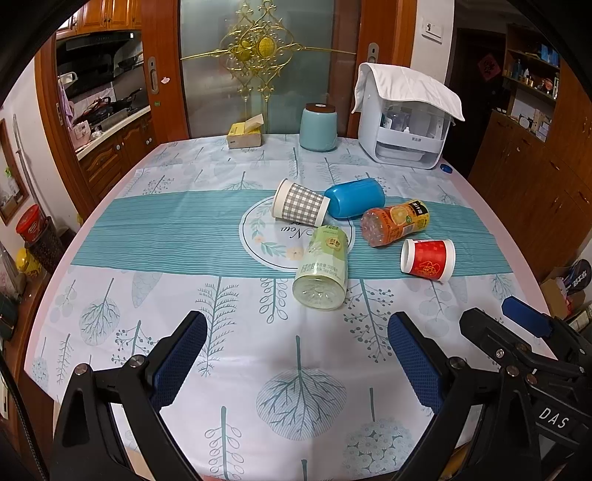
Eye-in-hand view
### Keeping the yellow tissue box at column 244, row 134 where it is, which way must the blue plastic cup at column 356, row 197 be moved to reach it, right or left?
left

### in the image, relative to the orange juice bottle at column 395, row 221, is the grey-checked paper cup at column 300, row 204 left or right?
left

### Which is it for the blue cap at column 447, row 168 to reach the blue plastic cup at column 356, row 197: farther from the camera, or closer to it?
closer

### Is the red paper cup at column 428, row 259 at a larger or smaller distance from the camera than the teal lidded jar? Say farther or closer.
closer

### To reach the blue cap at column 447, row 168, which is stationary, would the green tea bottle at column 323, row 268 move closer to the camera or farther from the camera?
farther

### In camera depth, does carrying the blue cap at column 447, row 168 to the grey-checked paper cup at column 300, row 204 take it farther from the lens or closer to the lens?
closer

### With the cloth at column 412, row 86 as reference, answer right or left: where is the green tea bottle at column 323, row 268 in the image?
left

